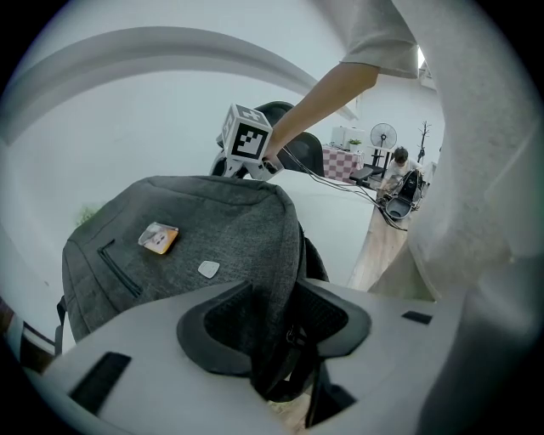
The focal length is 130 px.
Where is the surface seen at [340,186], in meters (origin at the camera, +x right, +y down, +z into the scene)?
(0.200, -0.092, 0.350)

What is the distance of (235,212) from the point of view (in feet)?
0.55

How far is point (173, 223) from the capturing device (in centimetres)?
16.7

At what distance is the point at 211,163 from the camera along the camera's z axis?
26.76 inches

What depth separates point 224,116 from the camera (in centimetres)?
62.1

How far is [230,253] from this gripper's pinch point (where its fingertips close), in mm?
62

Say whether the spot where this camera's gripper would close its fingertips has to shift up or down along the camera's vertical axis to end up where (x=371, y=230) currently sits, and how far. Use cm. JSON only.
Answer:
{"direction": "down", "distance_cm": 9.4}

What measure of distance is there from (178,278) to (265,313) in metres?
0.10

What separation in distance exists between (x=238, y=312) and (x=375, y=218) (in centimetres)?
181.5

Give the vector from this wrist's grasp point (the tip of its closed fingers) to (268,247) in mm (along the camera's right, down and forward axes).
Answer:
(-13, -21, 22)

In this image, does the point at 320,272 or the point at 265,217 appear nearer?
the point at 320,272

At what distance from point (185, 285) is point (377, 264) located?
1277mm

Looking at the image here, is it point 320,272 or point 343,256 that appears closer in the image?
point 320,272

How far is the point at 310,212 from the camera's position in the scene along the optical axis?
250mm

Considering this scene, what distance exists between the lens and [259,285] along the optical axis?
111mm

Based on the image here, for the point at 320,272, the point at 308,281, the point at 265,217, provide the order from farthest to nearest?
the point at 265,217 > the point at 320,272 > the point at 308,281

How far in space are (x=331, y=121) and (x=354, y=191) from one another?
1.87m

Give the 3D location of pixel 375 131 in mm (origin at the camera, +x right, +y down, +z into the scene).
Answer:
(2068, -1749, 1891)

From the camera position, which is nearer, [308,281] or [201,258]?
[308,281]

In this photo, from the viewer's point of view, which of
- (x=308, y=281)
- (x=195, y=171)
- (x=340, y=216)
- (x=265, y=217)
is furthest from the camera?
(x=195, y=171)

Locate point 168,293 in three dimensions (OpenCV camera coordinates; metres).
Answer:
(-0.119, 0.087, 0.109)

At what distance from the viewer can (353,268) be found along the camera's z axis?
14.6 centimetres

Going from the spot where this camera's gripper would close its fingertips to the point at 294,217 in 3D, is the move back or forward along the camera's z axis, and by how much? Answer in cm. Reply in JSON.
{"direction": "forward", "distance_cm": 3.2}

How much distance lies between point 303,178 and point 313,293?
0.39 meters

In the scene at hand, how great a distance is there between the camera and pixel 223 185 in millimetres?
192

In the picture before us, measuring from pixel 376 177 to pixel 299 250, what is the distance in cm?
278.6

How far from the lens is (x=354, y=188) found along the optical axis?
1.119ft
